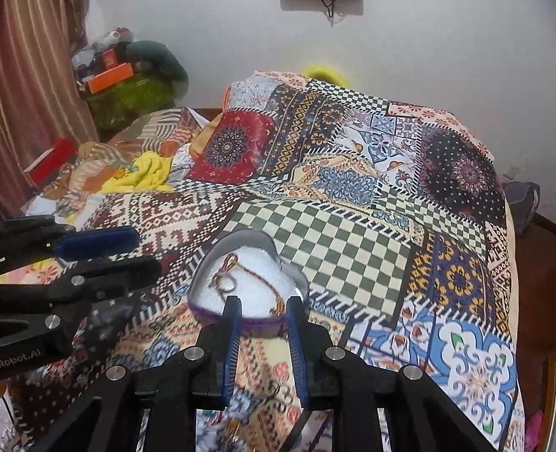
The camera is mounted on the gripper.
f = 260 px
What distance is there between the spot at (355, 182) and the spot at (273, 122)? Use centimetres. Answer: 26.1
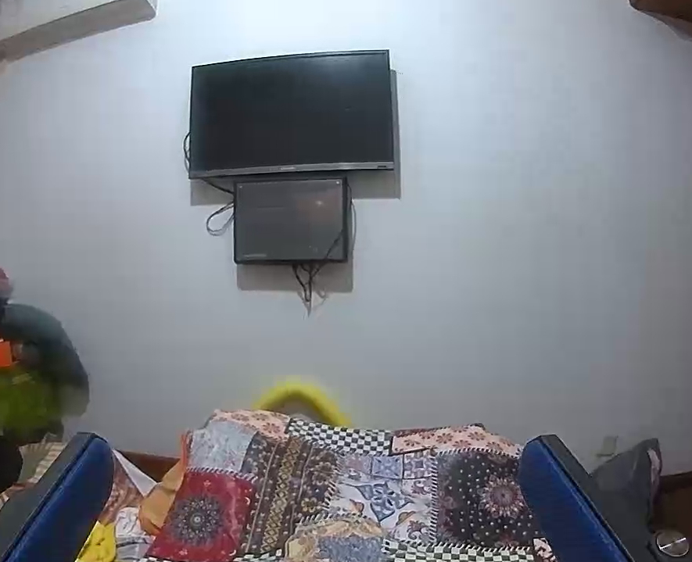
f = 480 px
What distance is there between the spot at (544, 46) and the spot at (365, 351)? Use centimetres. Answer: 134.3
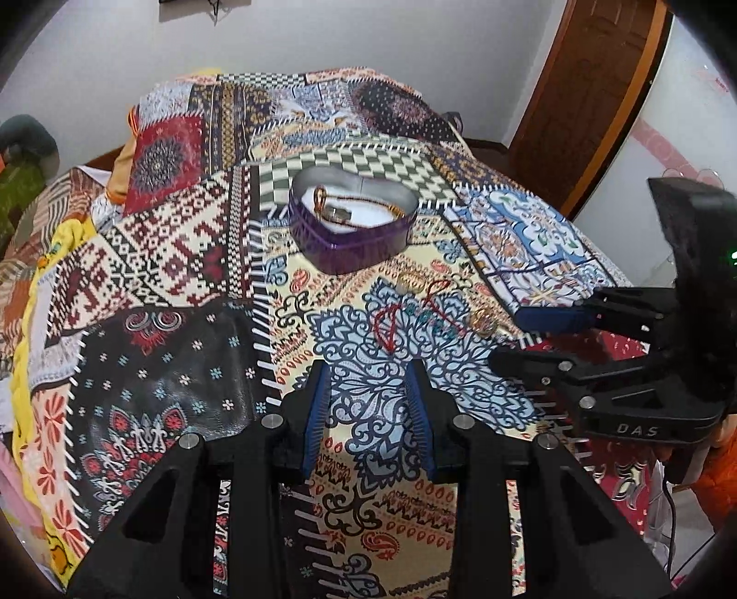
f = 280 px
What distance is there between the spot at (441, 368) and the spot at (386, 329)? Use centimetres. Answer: 3.9
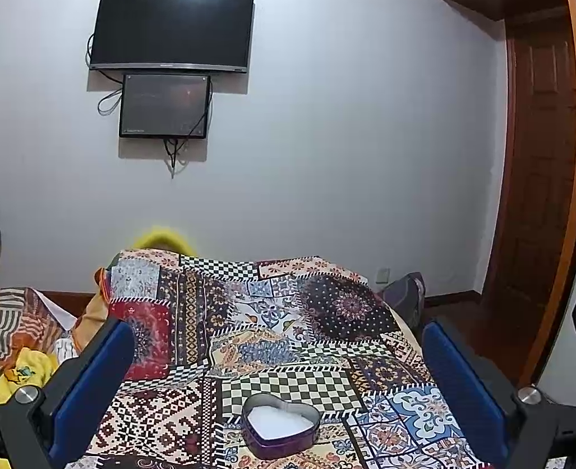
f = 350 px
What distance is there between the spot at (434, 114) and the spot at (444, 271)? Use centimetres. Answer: 100.4
